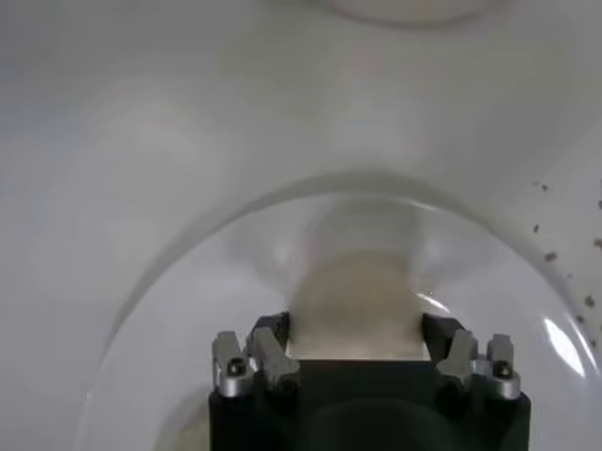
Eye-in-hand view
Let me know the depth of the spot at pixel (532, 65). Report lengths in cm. 29.0 cm from the camera.
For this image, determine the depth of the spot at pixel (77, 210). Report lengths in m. It's roughly 0.277 m from the lens.
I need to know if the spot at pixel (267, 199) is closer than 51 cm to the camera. yes
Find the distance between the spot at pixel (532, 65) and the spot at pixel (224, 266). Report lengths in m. Approximately 0.266 m.
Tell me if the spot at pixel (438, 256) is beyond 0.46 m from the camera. no
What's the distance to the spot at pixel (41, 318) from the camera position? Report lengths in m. I'd estimate 0.264 m.
